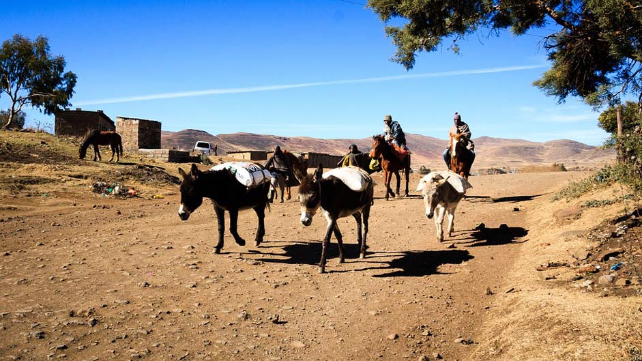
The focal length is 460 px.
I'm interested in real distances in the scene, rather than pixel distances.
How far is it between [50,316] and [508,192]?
17.0 metres

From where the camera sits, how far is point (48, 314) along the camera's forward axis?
584 centimetres

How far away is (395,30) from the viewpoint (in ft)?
58.6

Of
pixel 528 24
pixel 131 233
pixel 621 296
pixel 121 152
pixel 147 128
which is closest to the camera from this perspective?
pixel 621 296

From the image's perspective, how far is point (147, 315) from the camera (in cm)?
601

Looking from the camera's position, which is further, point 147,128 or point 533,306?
point 147,128

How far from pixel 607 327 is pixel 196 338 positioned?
4523 millimetres

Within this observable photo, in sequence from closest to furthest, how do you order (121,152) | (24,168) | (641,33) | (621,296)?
1. (621,296)
2. (641,33)
3. (24,168)
4. (121,152)

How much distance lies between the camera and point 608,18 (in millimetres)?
9789

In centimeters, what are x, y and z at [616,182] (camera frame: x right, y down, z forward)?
(784, 5, 1215)

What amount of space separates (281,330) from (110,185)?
1730 centimetres

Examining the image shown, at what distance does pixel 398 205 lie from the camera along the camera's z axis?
1553 centimetres

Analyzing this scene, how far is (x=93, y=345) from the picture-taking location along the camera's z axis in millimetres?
5074

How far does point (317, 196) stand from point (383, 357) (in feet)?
11.1

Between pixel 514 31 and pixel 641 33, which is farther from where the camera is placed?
pixel 514 31

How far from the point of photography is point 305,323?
240 inches

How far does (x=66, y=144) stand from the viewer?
28.8 meters

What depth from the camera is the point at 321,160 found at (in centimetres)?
3831

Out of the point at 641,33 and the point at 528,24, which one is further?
the point at 528,24

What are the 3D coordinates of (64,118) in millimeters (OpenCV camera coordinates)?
(-21343, -5165, 38062)

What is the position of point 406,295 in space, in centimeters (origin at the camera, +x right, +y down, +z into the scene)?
(134, 180, 720)

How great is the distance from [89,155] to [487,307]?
2708 centimetres

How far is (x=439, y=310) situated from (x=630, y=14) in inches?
303
